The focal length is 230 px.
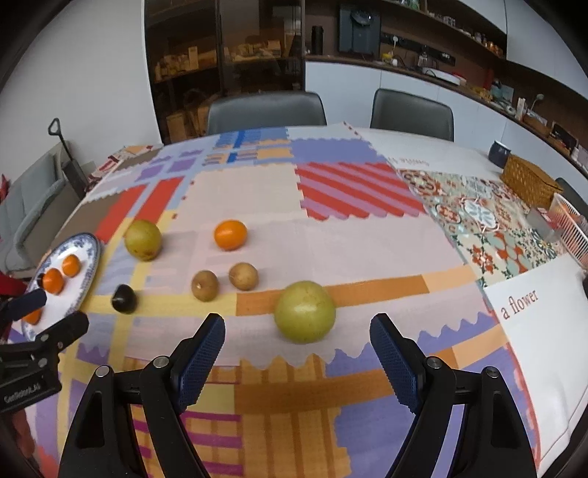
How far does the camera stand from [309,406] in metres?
0.139

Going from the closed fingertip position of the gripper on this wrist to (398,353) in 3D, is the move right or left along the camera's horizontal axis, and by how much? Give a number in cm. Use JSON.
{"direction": "right", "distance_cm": 4.0}

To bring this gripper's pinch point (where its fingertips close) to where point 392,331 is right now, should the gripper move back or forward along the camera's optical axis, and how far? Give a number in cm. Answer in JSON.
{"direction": "back", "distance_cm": 3.7}

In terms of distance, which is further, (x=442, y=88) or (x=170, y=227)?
(x=442, y=88)

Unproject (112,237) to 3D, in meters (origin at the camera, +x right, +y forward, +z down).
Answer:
(-0.288, 0.266, -0.025)

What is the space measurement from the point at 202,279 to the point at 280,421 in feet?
0.444

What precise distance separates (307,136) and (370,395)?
1.814 feet

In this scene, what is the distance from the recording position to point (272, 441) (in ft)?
0.391

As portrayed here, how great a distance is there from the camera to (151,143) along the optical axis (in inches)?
50.00

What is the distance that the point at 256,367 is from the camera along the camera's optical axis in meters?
0.160

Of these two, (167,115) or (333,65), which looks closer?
(333,65)

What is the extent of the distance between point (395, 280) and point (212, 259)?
0.642 feet

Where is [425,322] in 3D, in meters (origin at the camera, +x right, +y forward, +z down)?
(0.120, 0.182, 0.064)

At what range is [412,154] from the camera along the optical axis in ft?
1.534

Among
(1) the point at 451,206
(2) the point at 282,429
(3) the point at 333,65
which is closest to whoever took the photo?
(2) the point at 282,429

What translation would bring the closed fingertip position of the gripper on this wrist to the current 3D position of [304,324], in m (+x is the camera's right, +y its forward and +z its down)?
(0.004, 0.024, 0.013)

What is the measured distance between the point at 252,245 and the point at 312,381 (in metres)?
0.157

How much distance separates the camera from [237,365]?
0.160 meters

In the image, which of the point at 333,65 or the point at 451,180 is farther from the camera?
the point at 333,65

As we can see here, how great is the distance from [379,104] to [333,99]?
1.105 feet

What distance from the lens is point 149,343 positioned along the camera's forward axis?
0.542 feet

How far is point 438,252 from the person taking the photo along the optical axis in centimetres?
24.0

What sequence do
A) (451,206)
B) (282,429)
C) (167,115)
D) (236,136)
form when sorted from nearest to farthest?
(282,429) → (451,206) → (236,136) → (167,115)

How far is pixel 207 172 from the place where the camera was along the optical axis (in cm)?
38.6

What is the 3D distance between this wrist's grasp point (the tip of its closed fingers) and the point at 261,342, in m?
0.066

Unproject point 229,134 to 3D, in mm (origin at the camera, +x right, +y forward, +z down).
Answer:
(-189, 552, -332)

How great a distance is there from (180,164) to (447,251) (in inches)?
20.62
